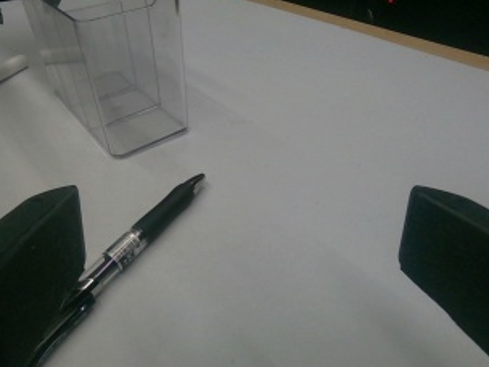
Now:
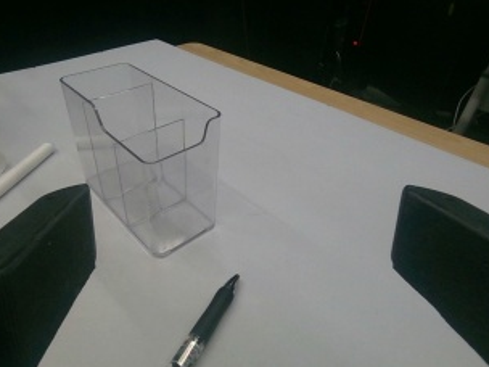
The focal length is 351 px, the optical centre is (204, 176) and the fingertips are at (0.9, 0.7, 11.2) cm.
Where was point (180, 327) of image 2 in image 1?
[125, 224]
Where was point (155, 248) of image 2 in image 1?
[114, 150]
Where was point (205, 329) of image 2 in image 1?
[151, 224]
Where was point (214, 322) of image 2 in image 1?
[166, 220]
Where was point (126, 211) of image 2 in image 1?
[89, 116]
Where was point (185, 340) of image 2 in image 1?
[125, 233]
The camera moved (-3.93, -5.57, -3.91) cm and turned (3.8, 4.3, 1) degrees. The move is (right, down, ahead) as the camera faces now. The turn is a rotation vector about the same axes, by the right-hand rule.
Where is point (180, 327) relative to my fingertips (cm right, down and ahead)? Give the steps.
Same point in image 1: (125, 224)
Lens distortion: small
With the camera's turn undone = (125, 224) rotated by (-3.8, -4.3, -1) degrees = (97, 251)
Parallax in x = 97 − 180 = -83 px
Pixels from centre = 97 − 204 = -107 px
Depth = (focal length × move right − pixels from centre × move ahead) / parallax = (351 × (-3.93) − (-107) × (-3.91)) / (-83) = (-1379.43 − 418.37) / (-83) = -1797.8 / (-83) = 21.7 cm
Right of the camera = (x − centre x) × depth / focal length = (180 − 204) × 21.7 / 351 = -1.5 cm
Down from the camera = (y − centre y) × depth / focal length = (327 − 176) × 21.7 / 351 = 9.3 cm
Offset = (right, down, depth) − fingertips = (-1.5, 9.3, 21.7) − (0.9, 0.7, 11.2) = (-2.4, 8.6, 10.5) cm
Between the fingers? no
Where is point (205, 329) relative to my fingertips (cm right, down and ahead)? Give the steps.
Same point in image 1: (151, 224)
Lens distortion: small
With the camera's turn undone = (151, 224) rotated by (-3.8, -4.3, -1) degrees = (124, 250)
Parallax in x = 124 − 205 = -81 px
Pixels from centre = 124 − 204 = -80 px
Depth = (focal length × move right − pixels from centre × move ahead) / parallax = (351 × (-3.93) − (-80) × (-3.91)) / (-81) = (-1379.43 − 312.8) / (-81) = -1692.23 / (-81) = 20.9 cm
Right of the camera = (x − centre x) × depth / focal length = (205 − 204) × 20.9 / 351 = 0.1 cm
Down from the camera = (y − centre y) × depth / focal length = (329 − 176) × 20.9 / 351 = 9.1 cm
Offset = (right, down, depth) − fingertips = (0.1, 9.1, 20.9) − (0.9, 0.7, 11.2) = (-0.8, 8.4, 9.7) cm
Between the fingers? no
